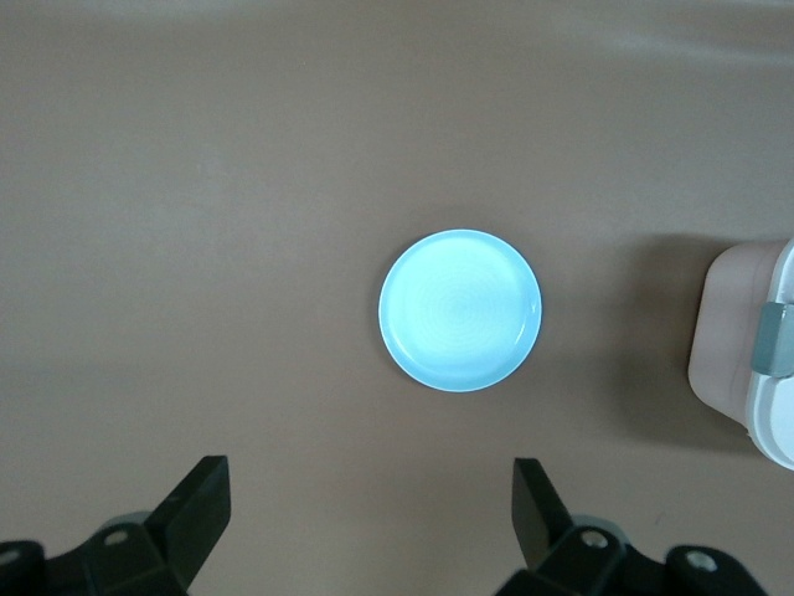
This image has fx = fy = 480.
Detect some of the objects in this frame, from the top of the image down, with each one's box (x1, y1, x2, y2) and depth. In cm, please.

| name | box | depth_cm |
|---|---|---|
| light blue plate | [378, 230, 541, 392] | 56.3 |
| white plastic food container | [689, 240, 794, 469] | 46.8 |

